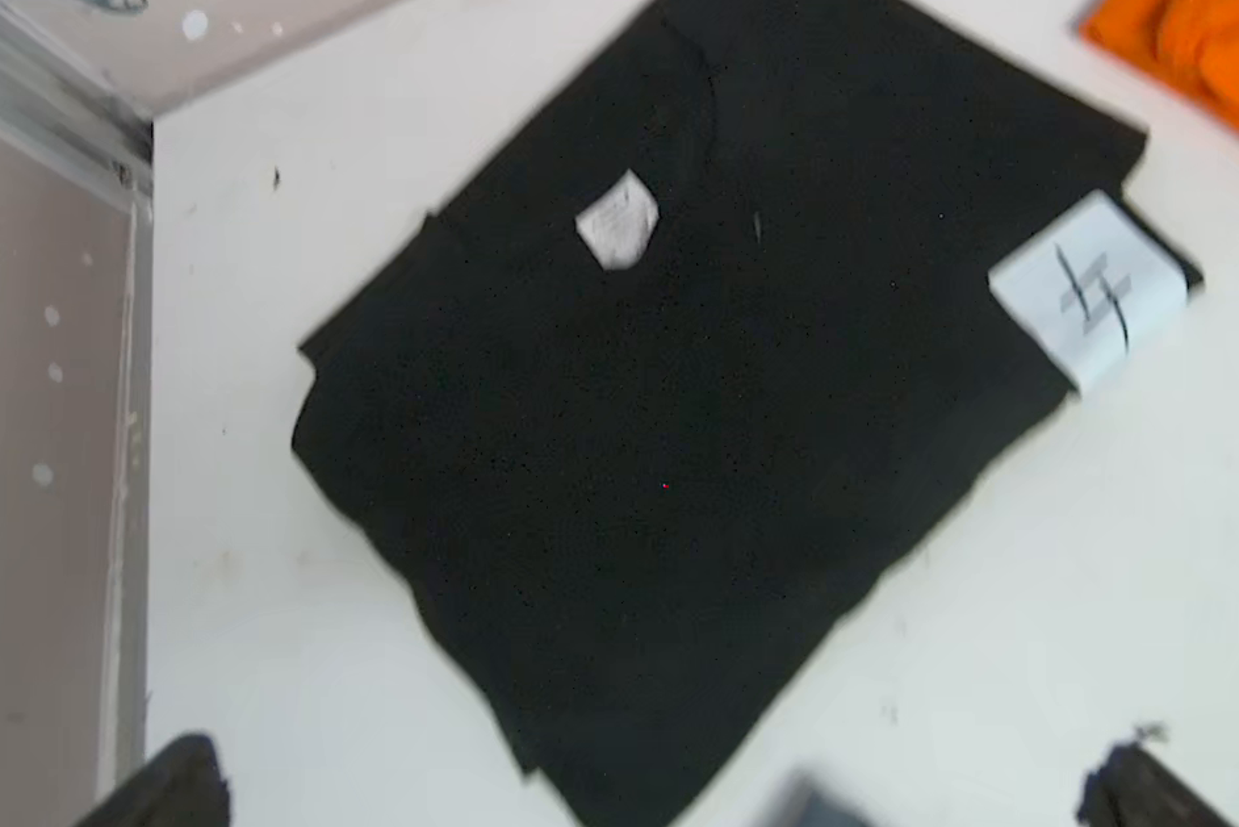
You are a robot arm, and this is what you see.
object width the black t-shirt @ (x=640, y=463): 29 cm.
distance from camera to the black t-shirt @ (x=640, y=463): 31 cm.
